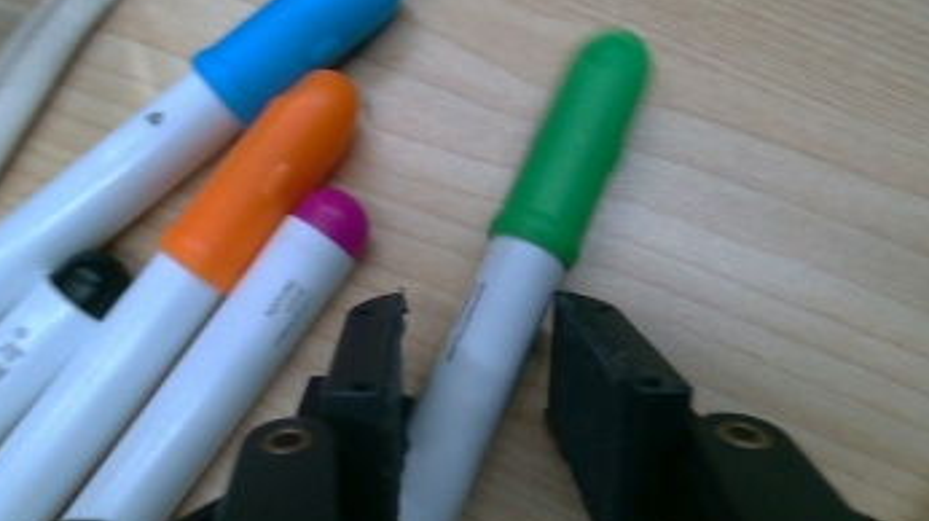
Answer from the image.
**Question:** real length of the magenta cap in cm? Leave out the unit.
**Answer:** 1.3

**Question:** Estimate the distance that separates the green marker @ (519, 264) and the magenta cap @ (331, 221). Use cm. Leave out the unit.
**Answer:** 3.5

